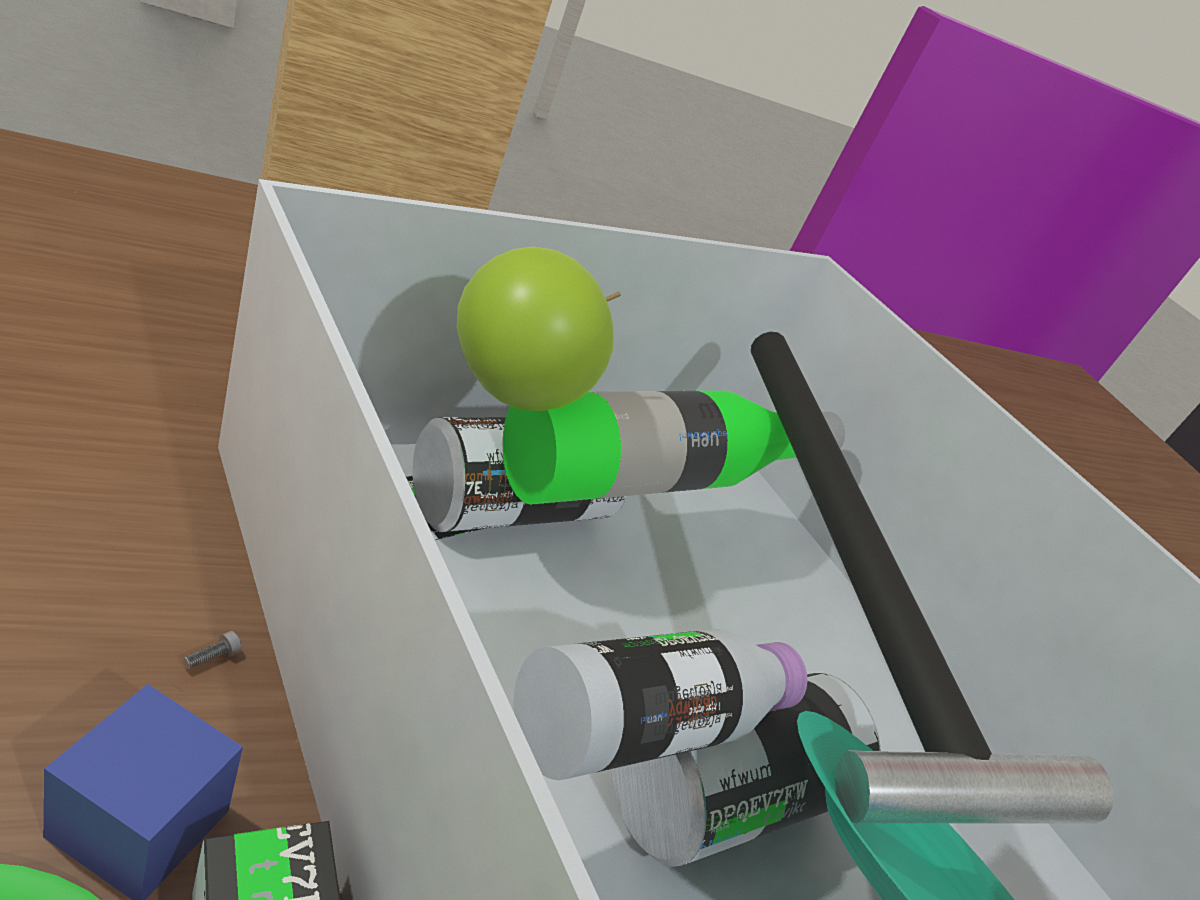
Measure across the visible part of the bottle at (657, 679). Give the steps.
Real span ≈ 4.6 cm
Endpoints: (648, 636), (673, 754)
Span in pixels = sqrt((673 - 648)^2 + (754 - 636)^2) = 121 px
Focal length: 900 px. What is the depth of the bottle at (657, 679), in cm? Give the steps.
Depth = focal length * real span / span in pixels = 900 * 4.6 / 121 = 34.2 cm
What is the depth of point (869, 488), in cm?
62.8
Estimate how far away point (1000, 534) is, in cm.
54.7
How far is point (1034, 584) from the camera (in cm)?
53.0
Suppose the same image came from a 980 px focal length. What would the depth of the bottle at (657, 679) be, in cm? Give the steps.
Depth = focal length * real span / span in pixels = 980 * 4.6 / 121 = 37.3 cm
